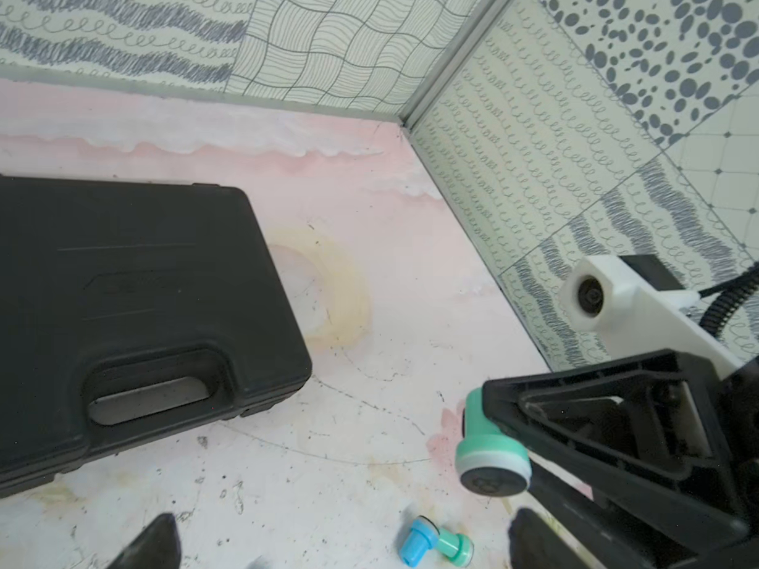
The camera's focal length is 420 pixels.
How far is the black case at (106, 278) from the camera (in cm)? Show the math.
True size ≈ 18.3 cm
Edge pixels: (100, 182), (117, 451)
Apparent size = √((117 − 100)² + (451 − 182)²) = 270 px
Depth = focal length × true size ÷ apparent size = 420 × 18.3 ÷ 270 = 28.5 cm
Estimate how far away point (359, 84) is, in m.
0.701
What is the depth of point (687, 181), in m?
0.549
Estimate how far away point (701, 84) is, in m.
0.523
